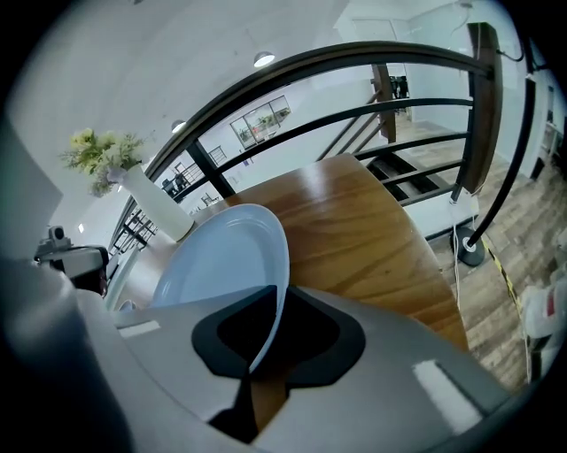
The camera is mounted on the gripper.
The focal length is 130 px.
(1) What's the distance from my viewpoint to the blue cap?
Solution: I can't tell, because I don't see any blue cap.
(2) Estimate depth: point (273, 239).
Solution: About 0.150m.
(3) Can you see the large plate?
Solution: Yep.
